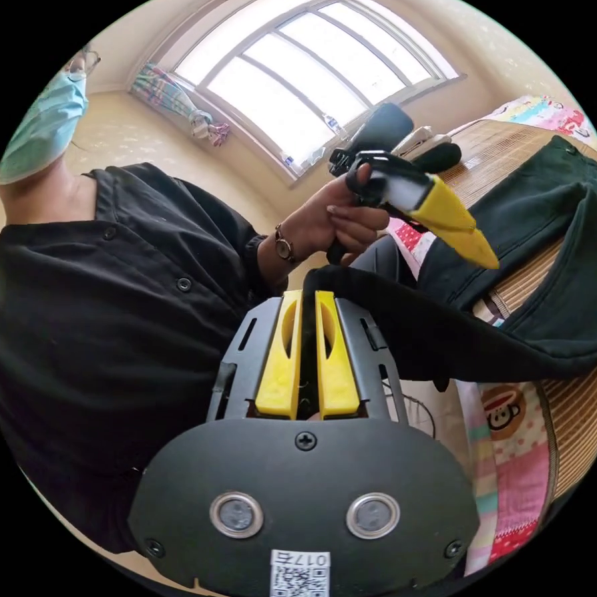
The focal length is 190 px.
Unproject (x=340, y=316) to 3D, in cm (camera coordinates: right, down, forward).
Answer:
(2.2, 0.9, 9.6)

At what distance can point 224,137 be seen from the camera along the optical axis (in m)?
1.131

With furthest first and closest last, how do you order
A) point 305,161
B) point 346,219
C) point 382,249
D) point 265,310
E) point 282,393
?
point 305,161 > point 382,249 > point 346,219 > point 265,310 > point 282,393

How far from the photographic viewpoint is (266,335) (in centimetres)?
8.5

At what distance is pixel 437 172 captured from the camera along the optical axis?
1.497 feet

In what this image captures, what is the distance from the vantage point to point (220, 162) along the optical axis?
130.4 centimetres

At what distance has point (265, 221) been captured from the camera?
56.13 inches

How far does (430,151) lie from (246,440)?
2.596 ft

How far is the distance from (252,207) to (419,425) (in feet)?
5.634

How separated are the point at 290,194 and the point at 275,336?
170.3cm

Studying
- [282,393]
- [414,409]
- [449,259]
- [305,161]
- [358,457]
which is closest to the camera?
[358,457]

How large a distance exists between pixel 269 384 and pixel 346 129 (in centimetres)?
172.5

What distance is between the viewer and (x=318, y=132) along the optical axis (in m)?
1.211

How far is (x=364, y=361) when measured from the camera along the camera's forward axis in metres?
0.072

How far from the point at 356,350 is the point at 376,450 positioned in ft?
0.139

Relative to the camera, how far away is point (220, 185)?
1.188 m

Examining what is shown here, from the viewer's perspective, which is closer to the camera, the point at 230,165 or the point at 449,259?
the point at 449,259

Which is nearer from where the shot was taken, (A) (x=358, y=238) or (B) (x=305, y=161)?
(A) (x=358, y=238)

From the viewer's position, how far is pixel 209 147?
1.224 m

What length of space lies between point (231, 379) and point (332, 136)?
1803mm

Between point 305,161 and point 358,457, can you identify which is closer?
point 358,457

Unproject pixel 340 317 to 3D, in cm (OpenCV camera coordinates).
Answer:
(2.1, 1.0, 9.5)

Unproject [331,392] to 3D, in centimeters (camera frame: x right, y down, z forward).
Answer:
(1.2, 3.4, 6.2)
